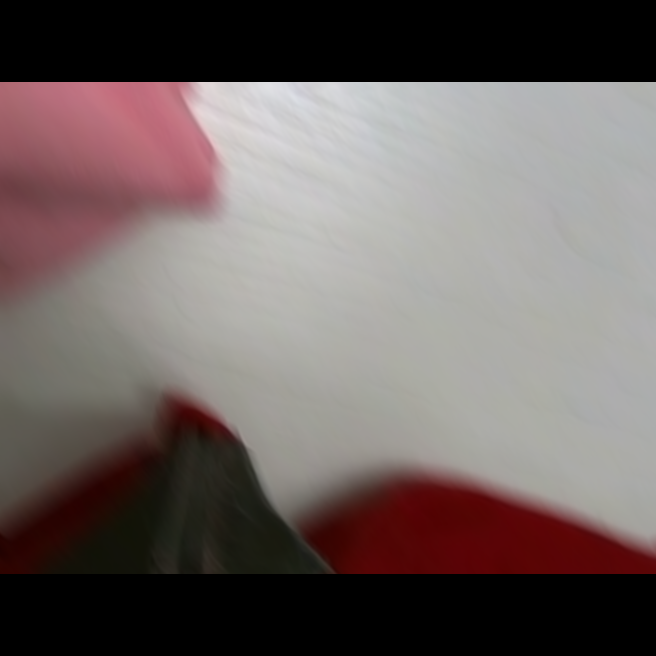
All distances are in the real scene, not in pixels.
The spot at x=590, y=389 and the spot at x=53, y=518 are 4.7 in apart.
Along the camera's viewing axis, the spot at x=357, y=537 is 6.8 in out.
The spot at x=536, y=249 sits 6.9 in from the camera.
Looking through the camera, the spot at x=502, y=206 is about 6.7 in away.
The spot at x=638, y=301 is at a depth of 7.4 in.
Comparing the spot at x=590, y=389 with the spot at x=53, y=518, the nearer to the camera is the spot at x=53, y=518.
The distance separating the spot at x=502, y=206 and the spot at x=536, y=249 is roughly 0.5 in.
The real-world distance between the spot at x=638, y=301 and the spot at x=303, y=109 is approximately 3.4 in.
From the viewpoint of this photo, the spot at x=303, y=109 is 6.0 in away.
